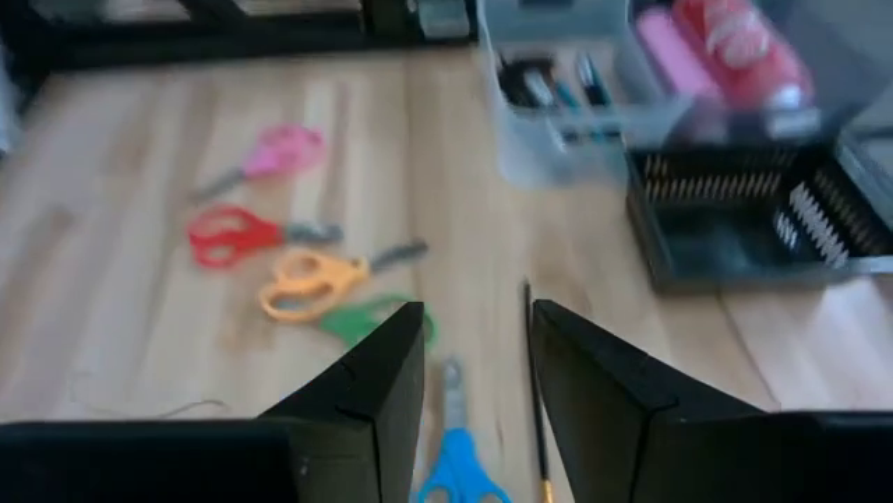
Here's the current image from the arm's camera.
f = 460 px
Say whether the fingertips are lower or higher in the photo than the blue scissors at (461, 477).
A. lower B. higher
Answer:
B
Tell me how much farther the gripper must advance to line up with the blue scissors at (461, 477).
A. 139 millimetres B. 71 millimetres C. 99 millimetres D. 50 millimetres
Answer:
C
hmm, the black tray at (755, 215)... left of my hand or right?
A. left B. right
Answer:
B
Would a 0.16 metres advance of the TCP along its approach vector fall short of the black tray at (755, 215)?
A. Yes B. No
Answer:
A
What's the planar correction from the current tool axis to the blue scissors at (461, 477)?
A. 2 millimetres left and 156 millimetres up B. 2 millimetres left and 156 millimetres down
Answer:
B
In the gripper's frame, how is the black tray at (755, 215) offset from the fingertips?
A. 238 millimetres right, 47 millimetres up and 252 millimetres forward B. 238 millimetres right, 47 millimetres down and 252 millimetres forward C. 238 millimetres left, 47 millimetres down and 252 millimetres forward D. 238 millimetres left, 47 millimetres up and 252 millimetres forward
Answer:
B
